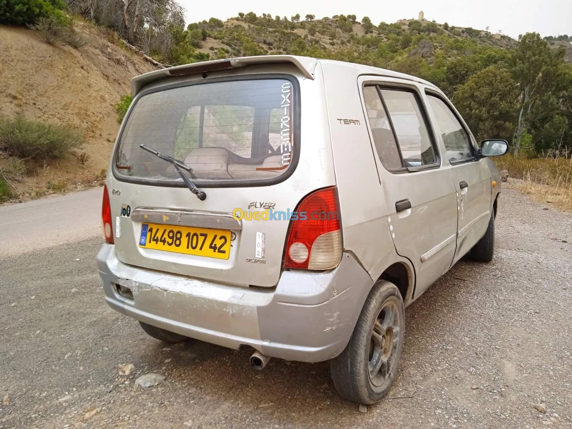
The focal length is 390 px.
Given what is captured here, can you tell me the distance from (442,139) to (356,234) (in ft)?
5.15

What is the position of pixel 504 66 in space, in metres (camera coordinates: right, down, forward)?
(18.05, -12.21, 32.38)

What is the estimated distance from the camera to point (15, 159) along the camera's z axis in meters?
10.1

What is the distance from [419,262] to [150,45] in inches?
977

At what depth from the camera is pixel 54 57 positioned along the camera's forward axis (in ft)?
51.1

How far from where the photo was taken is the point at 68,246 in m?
5.14

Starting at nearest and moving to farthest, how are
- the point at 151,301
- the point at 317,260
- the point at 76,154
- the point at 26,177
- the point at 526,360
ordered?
1. the point at 317,260
2. the point at 151,301
3. the point at 526,360
4. the point at 26,177
5. the point at 76,154

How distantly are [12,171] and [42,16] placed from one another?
910cm

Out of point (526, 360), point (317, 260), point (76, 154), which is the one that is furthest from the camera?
point (76, 154)

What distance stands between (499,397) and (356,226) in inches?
52.0

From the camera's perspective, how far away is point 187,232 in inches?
79.0

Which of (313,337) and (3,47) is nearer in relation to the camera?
(313,337)

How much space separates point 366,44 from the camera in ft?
229

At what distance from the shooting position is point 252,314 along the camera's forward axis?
179cm

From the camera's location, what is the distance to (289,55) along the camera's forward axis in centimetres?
188

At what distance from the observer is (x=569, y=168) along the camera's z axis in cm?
930

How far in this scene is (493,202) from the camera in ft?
13.8

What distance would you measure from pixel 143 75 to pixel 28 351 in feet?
6.77

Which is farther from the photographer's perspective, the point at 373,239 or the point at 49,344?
the point at 49,344

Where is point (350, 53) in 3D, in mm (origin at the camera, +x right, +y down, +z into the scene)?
(8619, -21583, 52750)

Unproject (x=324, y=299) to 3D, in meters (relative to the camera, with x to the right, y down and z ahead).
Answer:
(0.17, 0.37, 1.72)

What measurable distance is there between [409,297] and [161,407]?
1.59 metres

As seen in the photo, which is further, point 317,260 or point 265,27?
point 265,27
